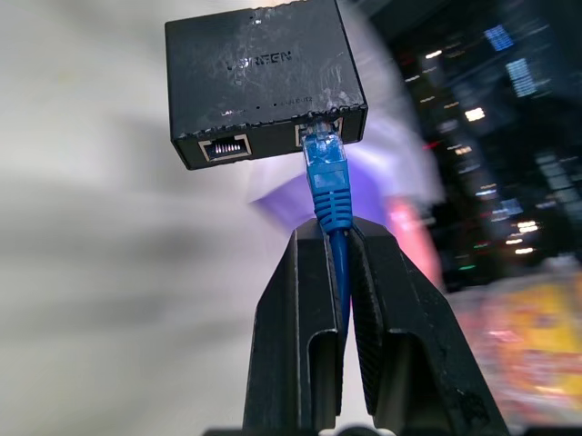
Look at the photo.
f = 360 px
[request] Depth of point x=399, y=275 from the viewer?
[reply] 0.069 metres.
[request] What is the direct line distance between the small black box at x=262, y=76 and point x=285, y=117?
[reply] 0.016 metres.
[request] Measure how far point x=399, y=275 and point x=326, y=23 are from each other.
[reply] 0.082 metres.
[request] What's the depth to point x=326, y=23?
[reply] 0.109 metres.
